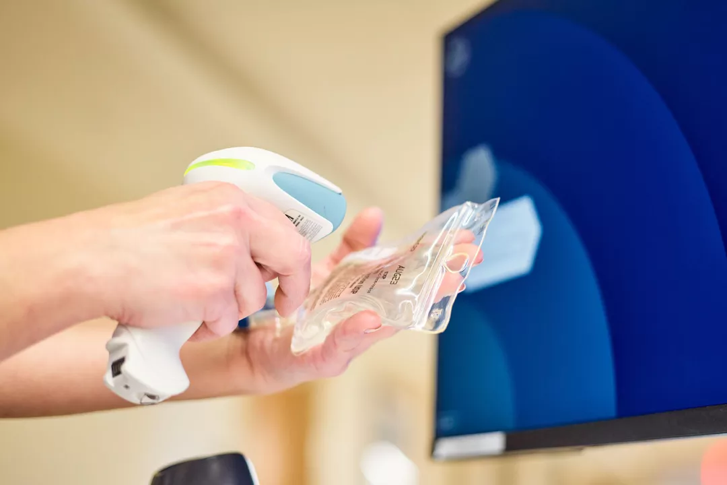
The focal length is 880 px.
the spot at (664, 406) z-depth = 0.576 m
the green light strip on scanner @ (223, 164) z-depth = 0.511 m
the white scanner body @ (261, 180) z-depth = 0.510 m
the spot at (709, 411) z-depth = 0.547 m
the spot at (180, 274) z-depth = 0.452 m
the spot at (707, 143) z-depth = 0.584 m
